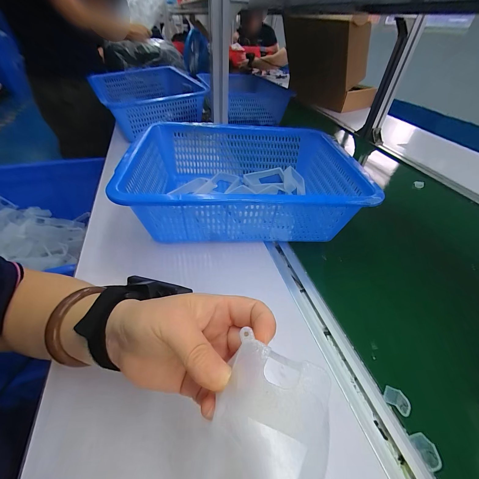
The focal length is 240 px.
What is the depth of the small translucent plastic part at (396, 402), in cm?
25.6
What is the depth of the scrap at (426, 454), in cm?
22.6
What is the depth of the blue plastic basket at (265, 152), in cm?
44.7
